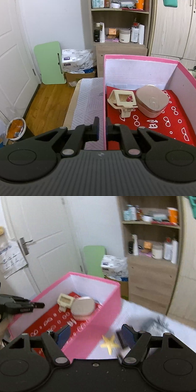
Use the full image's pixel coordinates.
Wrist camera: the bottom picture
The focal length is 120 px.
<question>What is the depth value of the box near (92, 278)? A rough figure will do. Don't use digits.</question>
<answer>three hundred fifty-three millimetres</answer>
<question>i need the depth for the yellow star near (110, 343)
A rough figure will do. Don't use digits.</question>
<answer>two hundred seventy-three millimetres</answer>
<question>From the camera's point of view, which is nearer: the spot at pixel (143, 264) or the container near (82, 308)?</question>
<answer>the container near (82, 308)</answer>
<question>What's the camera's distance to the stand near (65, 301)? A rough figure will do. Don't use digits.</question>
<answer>three hundred sixty-seven millimetres</answer>
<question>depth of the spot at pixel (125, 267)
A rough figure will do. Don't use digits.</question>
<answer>one thousand one hundred fifty-seven millimetres</answer>
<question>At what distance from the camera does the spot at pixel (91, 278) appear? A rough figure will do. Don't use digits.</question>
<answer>three hundred fifty-seven millimetres</answer>
